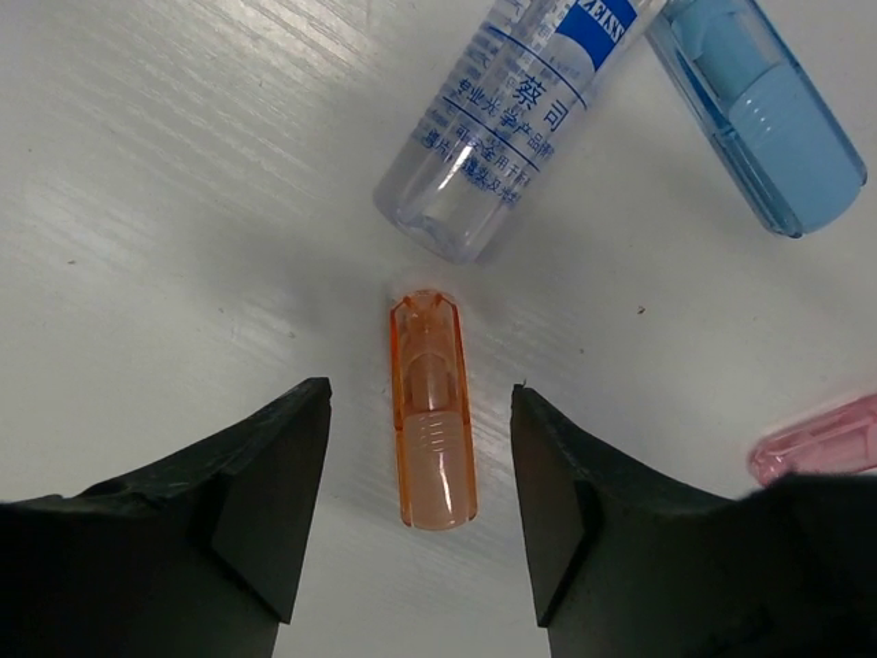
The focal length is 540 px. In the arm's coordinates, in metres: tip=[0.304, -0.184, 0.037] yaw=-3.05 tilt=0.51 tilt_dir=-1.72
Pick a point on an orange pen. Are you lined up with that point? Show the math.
Orange pen: at (430, 396)
Going straight down, the gripper lands at: (413, 373)
Offset right in the image: about 0.005 m
Offset up in the image: about -0.008 m
Image right, in the arm's axes = (cos(yaw), sin(yaw)) = (cos(-3.05), sin(-3.05)) = (-0.996, -0.091)
Image up, in the arm's axes = (-sin(yaw), cos(yaw)) = (0.091, -0.996)
Move = offset right * image right + offset up * image up = 0.005 * (-0.996, -0.091) + (-0.008) * (0.091, -0.996) = (-0.006, 0.008) m
Target = tip + move = (0.304, -0.184) + (-0.006, 0.008) = (0.298, -0.176) m
Distance to move = sqrt((-0.006)^2 + 0.008^2) = 0.010 m
Lined up (within 0.02 m)? 0.010 < 0.02, so yes
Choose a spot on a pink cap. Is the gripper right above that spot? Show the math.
Pink cap: at (836, 442)
Going straight down, the gripper lands at: (413, 373)
Offset right in the image: about 0.149 m
Offset up in the image: about -0.035 m
Image right, in the arm's axes = (cos(yaw), sin(yaw)) = (cos(-3.05), sin(-3.05)) = (-0.996, -0.091)
Image up, in the arm's axes = (-sin(yaw), cos(yaw)) = (0.091, -0.996)
Move = offset right * image right + offset up * image up = 0.149 * (-0.996, -0.091) + (-0.035) * (0.091, -0.996) = (-0.152, 0.021) m
Target = tip + move = (0.304, -0.184) + (-0.152, 0.021) = (0.152, -0.163) m
Distance to move = sqrt((-0.152)^2 + 0.021^2) = 0.153 m
Lined up (within 0.02 m)? 0.153 >= 0.02, so no
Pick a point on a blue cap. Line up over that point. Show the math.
Blue cap: at (774, 133)
Going straight down, the gripper lands at: (413, 373)
Offset right in the image: about 0.097 m
Offset up in the image: about 0.067 m
Image right, in the arm's axes = (cos(yaw), sin(yaw)) = (cos(-3.05), sin(-3.05)) = (-0.996, -0.091)
Image up, in the arm's axes = (-sin(yaw), cos(yaw)) = (0.091, -0.996)
Move = offset right * image right + offset up * image up = 0.097 * (-0.996, -0.091) + 0.067 * (0.091, -0.996) = (-0.091, -0.076) m
Target = tip + move = (0.304, -0.184) + (-0.091, -0.076) = (0.213, -0.260) m
Distance to move = sqrt((-0.091)^2 + (-0.076)^2) = 0.119 m
Lined up before the move (within 0.02 m)? 0.119 >= 0.02, so no
